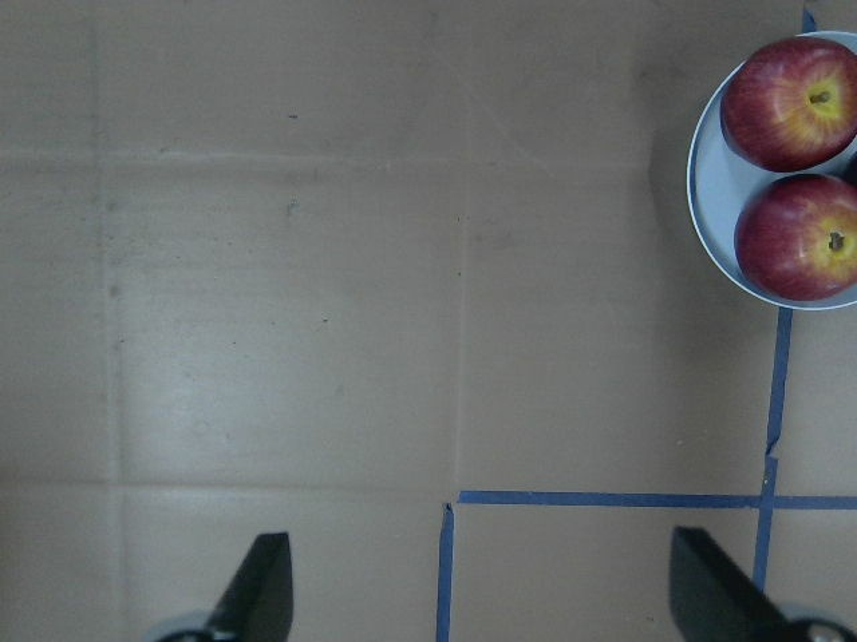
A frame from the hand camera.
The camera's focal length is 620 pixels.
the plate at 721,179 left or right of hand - Right.
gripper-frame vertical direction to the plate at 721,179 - Up.
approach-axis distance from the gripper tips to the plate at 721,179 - 27.6 cm.
